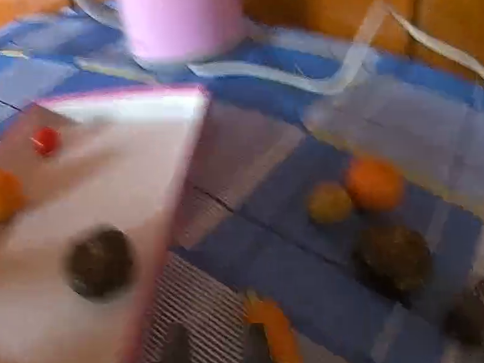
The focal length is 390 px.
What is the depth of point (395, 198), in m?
0.234
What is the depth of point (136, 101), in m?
0.337
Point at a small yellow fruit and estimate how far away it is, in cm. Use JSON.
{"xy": [329, 202], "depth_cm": 23.7}
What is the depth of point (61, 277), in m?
0.234
